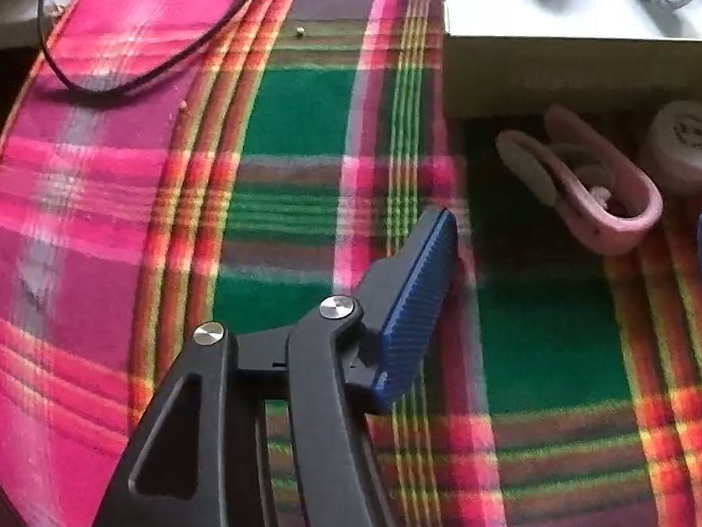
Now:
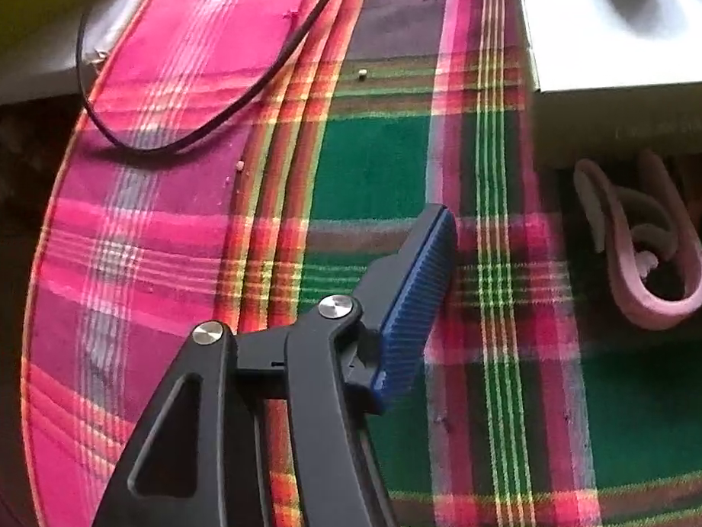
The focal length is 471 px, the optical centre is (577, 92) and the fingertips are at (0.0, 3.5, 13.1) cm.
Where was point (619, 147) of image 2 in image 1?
[519, 97]
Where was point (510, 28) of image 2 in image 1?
[434, 1]
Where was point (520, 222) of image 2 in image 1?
[428, 162]
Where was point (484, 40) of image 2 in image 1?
[410, 9]
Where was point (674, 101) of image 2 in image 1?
[567, 54]
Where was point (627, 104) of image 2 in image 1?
[524, 53]
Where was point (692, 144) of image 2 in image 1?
[590, 102]
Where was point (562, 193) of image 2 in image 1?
[468, 140]
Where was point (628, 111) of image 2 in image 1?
[525, 61]
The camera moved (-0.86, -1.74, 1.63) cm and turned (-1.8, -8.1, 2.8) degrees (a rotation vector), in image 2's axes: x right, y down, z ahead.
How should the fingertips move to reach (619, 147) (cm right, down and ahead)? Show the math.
Same point in image 1: (519, 97)
Lens distortion: small
Corrected for the turn = (519, 97) rotated by (1.8, 8.1, -2.8) degrees = (586, 83)
Parallax in y = 83 − 147 = -64 px
Pixels from centre = 83 − 92 = -9 px
Depth = (focal length × move down − pixels from centre × move ahead) / parallax = (471 × (-1.74) − (-9) × 1.63) / (-64) = (-819.54 − (-14.67)) / (-64) = -804.87 / (-64) = 12.6 cm
Right of the camera = (x − centre x) × depth / focal length = (619 − 577) × 12.6 / 471 = 1.1 cm
Down from the camera = (y − centre y) × depth / focal length = (147 − 92) × 12.6 / 471 = 1.5 cm
Offset = (right, down, depth) − fingertips = (1.1, 1.5, 12.6) − (0.0, 3.5, 13.1) = (1.1, -2.0, -0.5) cm
If I closed now, would that point be between the fingertips? no
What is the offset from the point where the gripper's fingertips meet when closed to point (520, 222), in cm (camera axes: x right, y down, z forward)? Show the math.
Same point in image 1: (428, 162)
Lens distortion: small
Corrected for the turn = (428, 162) rotated by (1.8, 8.1, -2.8) degrees = (502, 150)
Parallax in y = 150 − 222 = -72 px
Pixels from centre = 150 − 92 = 58 px
Depth = (focal length × move down − pixels from centre × move ahead) / parallax = (471 × (-1.74) − 58 × 1.63) / (-72) = (-819.54 − 94.54) / (-72) = -914.08 / (-72) = 12.7 cm
Right of the camera = (x − centre x) × depth / focal length = (520 − 577) × 12.7 / 471 = -1.5 cm
Down from the camera = (y − centre y) × depth / focal length = (222 − 92) × 12.7 / 471 = 3.5 cm
Offset = (right, down, depth) − fingertips = (-1.5, 3.5, 12.7) − (0.0, 3.5, 13.1) = (-1.5, 0.0, -0.4) cm
If I closed now, would that point be between the fingertips? yes
